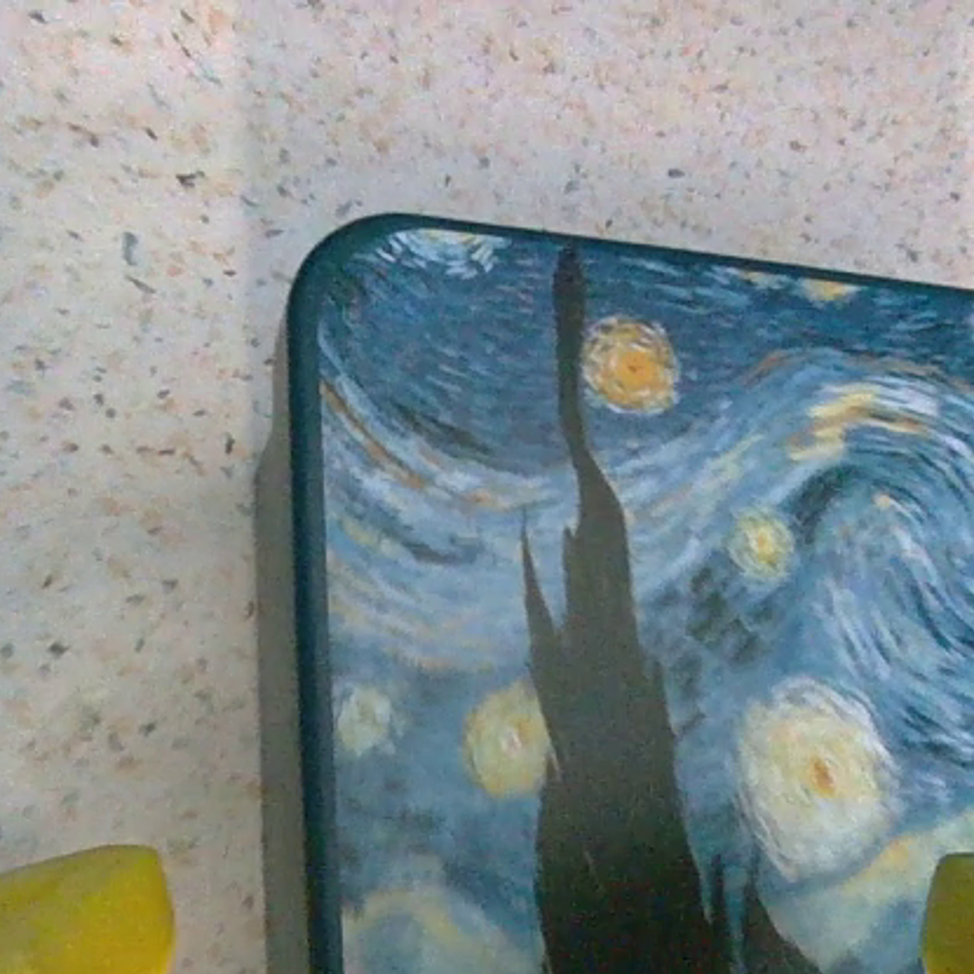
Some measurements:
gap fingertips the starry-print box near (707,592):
4.0 centimeters.
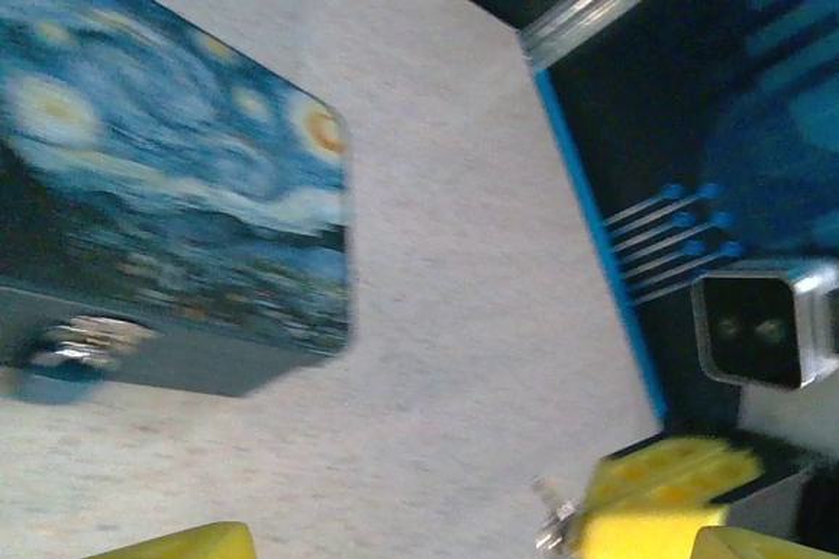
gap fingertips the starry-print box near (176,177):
17.1 centimeters.
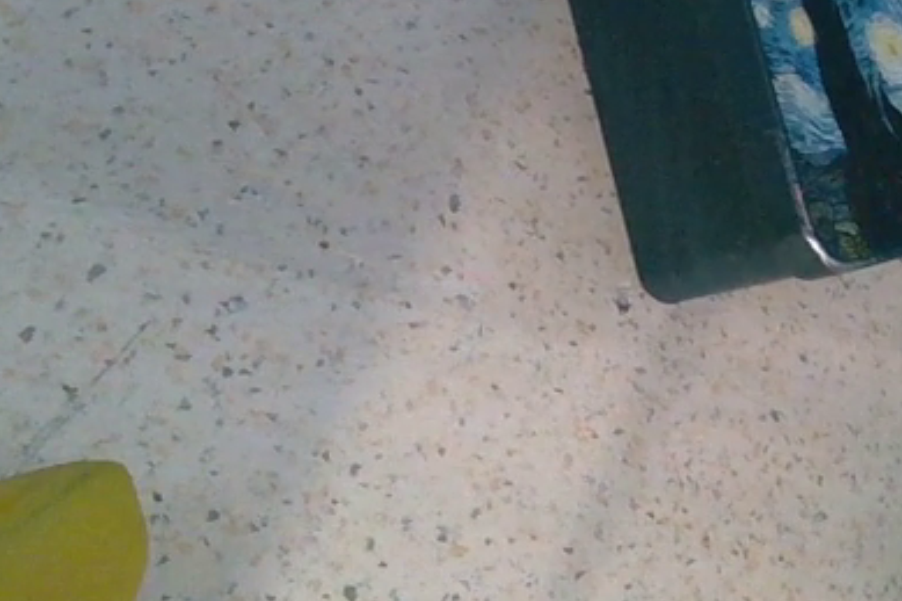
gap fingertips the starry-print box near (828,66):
18.9 centimeters.
